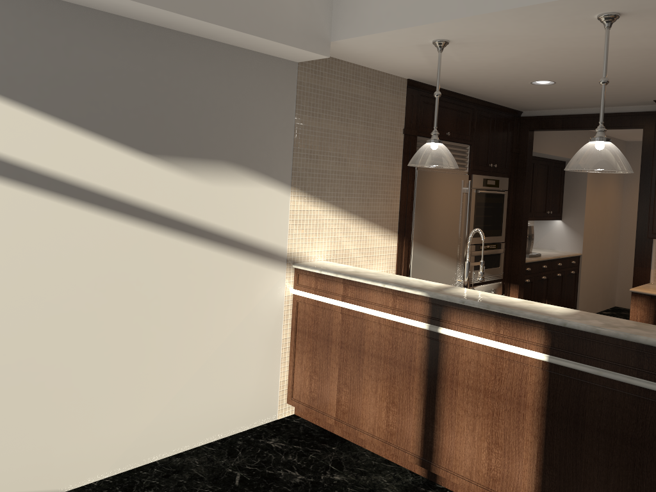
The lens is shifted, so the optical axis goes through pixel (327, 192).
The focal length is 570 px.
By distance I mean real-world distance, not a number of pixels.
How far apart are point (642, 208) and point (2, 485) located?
216 inches

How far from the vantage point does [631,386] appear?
246cm

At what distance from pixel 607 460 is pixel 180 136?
2705mm

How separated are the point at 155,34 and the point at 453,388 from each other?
2.55 metres

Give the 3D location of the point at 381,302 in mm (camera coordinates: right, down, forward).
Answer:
(326, 667, 3446)

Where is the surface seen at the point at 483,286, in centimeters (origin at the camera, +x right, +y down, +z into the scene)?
(162, 98, 589)

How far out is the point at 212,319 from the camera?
3.51 m

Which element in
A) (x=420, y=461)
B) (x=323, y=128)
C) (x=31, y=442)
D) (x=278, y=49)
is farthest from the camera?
(x=323, y=128)

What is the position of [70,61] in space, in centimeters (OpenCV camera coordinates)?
(-129, -66, 282)

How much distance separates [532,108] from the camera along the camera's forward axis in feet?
19.8

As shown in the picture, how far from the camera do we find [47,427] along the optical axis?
9.31ft

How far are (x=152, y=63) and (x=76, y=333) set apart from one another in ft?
4.91

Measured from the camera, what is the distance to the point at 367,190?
14.8 ft

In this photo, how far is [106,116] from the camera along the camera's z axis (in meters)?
2.97

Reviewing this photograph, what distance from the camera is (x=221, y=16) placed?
10.1 ft

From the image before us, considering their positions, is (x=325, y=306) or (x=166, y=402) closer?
(x=166, y=402)

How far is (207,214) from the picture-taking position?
11.3 feet

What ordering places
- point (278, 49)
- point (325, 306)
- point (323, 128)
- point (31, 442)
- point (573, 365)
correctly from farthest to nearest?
point (323, 128) → point (325, 306) → point (278, 49) → point (31, 442) → point (573, 365)

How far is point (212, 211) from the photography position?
347 cm

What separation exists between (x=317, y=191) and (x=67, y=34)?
1.94 meters

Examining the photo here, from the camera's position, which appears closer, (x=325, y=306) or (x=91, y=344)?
(x=91, y=344)

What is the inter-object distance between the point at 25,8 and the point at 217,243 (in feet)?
5.35
